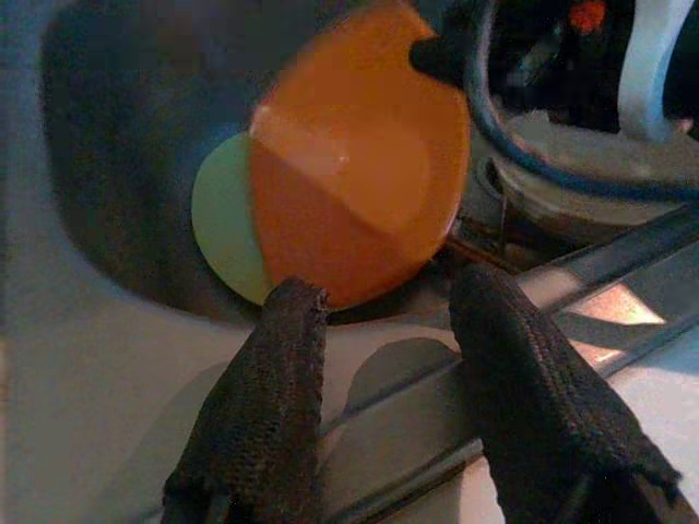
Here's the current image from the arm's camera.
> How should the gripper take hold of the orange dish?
It should pinch the dish gently by its rim and lift it slowly, so that the item beneath it is not dragged along.
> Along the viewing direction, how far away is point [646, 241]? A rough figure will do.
The photo places point [646, 241] at a depth of 14 centimeters.
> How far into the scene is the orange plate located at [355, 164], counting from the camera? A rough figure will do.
The orange plate located at [355, 164] is at a depth of 31 centimeters.
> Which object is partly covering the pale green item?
The orange dish.
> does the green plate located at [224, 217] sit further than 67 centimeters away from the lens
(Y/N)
N
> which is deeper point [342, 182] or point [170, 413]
Between point [342, 182] and point [170, 413], the object deeper in the scene is point [342, 182].
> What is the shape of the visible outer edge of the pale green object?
Its visible outer edge is curved and rounded.
